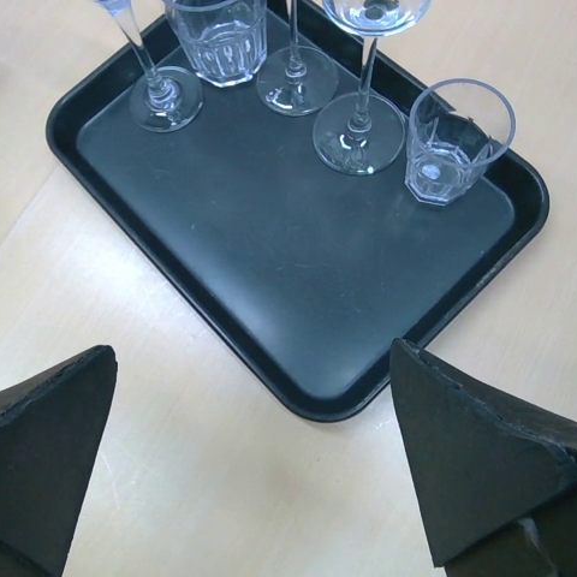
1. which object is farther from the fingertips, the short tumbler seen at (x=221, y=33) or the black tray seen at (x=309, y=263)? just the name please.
The short tumbler
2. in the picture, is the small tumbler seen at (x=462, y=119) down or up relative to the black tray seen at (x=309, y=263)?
Up
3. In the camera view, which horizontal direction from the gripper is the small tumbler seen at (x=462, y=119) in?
Right
